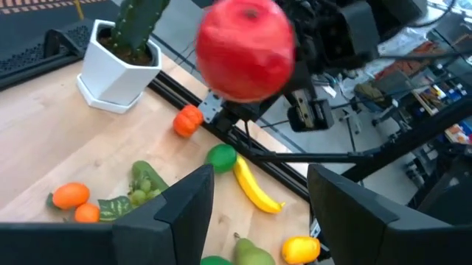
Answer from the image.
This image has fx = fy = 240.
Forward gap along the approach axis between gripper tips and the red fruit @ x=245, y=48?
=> 7.4 cm.
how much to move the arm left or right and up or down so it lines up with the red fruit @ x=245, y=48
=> Left: 0.5 cm; up: 5.5 cm.
